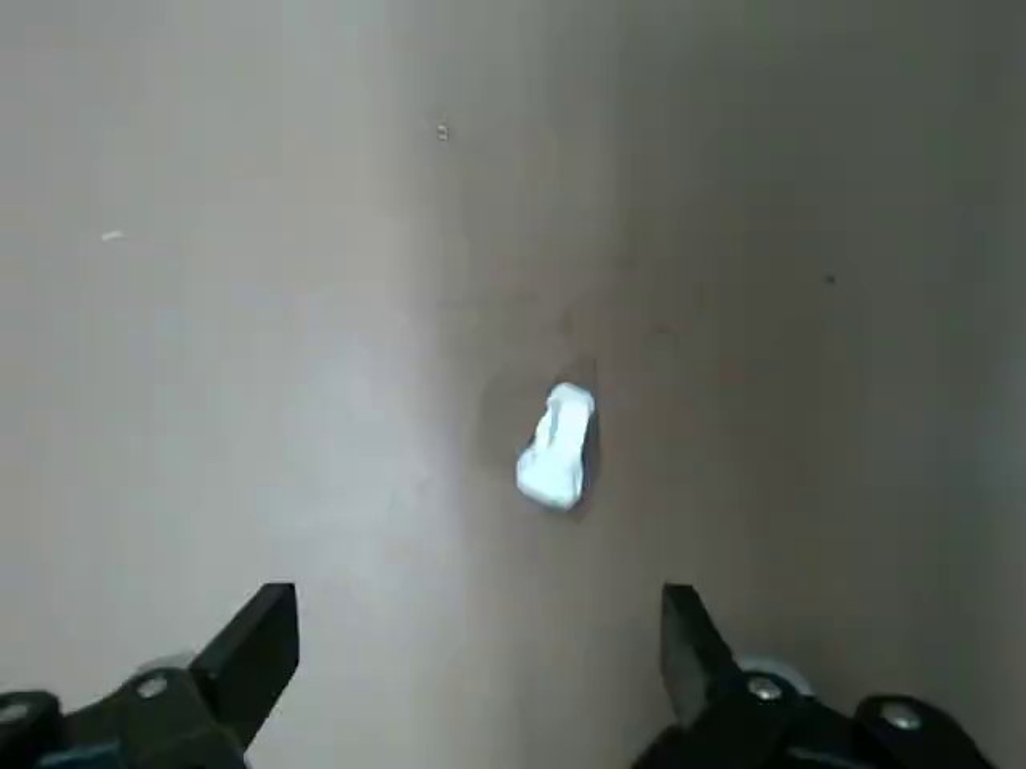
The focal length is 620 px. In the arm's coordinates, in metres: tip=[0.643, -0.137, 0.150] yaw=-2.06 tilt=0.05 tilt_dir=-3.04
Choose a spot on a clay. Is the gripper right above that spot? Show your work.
Clay: pixel (558, 446)
Spot straight below the gripper: (495, 447)
Gap right in the picture: about 0.029 m
Gap up in the picture: about 0.002 m
Picture right, in the arm's axes = (cos(yaw), sin(yaw)) = (cos(-2.06), sin(-2.06)) = (-0.470, -0.883)
Picture up, in the arm's axes = (-sin(yaw), cos(yaw)) = (0.883, -0.470)
Move = gap right * picture right + gap up * picture up = 0.029 * (-0.470, -0.883) + 0.002 * (0.883, -0.470) = (-0.012, -0.027) m
Goal = tip + move = (0.643, -0.137) + (-0.012, -0.027) = (0.631, -0.164) m
Distance to move = sqrt((-0.012)^2 + (-0.027)^2) = 0.030 m
Lined up (within 0.02 m)? 0.030 >= 0.02, so no
